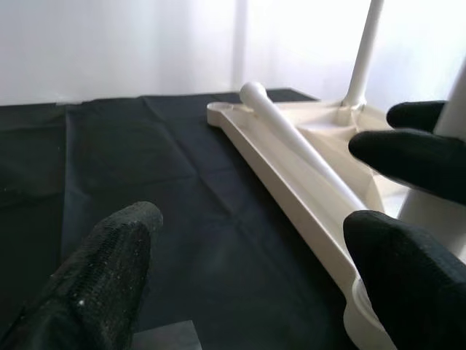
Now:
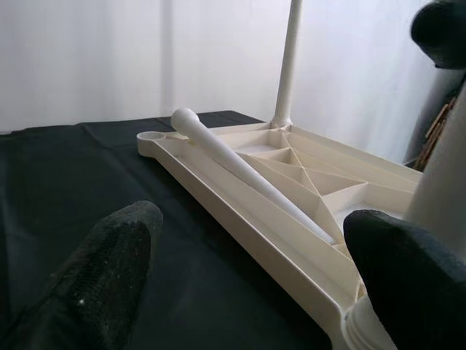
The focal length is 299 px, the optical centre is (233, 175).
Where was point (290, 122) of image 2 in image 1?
[364, 102]
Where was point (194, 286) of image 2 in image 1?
[243, 270]
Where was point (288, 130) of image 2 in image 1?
[360, 109]
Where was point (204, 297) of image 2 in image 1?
[252, 283]
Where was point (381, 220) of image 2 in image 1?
on the gripper
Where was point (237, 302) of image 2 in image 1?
[285, 294]
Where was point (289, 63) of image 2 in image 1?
[369, 32]
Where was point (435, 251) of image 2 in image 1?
on the gripper
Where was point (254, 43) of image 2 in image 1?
[330, 9]
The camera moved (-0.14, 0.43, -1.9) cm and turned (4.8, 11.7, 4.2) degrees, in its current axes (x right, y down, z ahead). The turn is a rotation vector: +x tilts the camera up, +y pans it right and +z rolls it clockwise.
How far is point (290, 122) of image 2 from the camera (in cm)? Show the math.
Same point in image 1: (364, 102)
Lens distortion: small
Corrected for the turn = (364, 102) rotated by (-4.8, -11.7, -4.2) degrees = (291, 125)
Parallax in y = 125 - 122 = 3 px, too small to triangulate
Depth by eye ≈ 63.1 cm
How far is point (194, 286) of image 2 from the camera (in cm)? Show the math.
Same point in image 1: (243, 270)
Lens distortion: small
Corrected for the turn = (243, 270) rotated by (-4.8, -11.7, -4.2) degrees = (189, 301)
Parallax in y = 301 - 286 = 15 px
Pixels from centre = 301 - 175 = 126 px
Depth = (focal length · move down - pixels from centre · move ahead) / parallax = (299 · 0.43 - 126 · (-1.9)) / 15 = (128.57 - (-239.4)) / 15 = 367.97 / 15 = 24.5 cm
